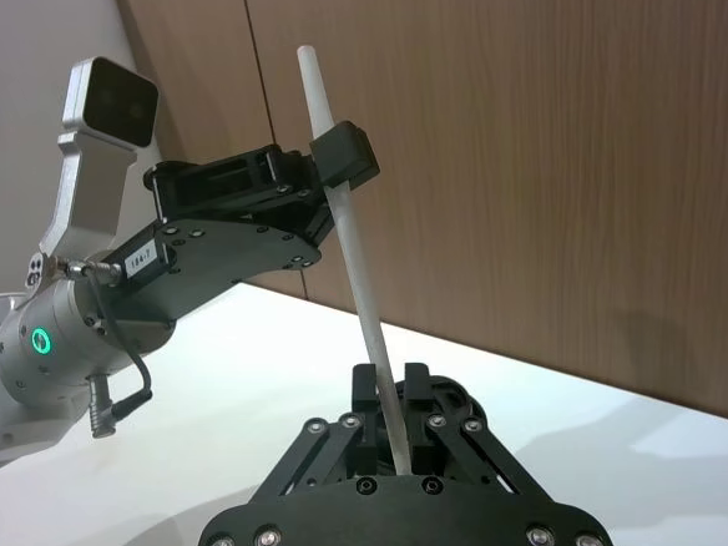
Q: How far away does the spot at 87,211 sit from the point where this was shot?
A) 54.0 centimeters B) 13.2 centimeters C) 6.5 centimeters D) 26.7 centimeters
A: D) 26.7 centimeters
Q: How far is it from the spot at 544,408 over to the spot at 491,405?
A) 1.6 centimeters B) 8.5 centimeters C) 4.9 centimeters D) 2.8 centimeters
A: C) 4.9 centimeters
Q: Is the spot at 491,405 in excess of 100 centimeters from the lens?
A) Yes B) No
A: B) No
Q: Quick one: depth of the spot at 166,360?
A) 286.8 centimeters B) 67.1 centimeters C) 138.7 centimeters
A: B) 67.1 centimeters
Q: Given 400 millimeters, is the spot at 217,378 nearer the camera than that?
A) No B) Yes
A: A) No
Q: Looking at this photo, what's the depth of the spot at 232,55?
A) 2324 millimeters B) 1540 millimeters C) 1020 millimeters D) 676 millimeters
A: D) 676 millimeters
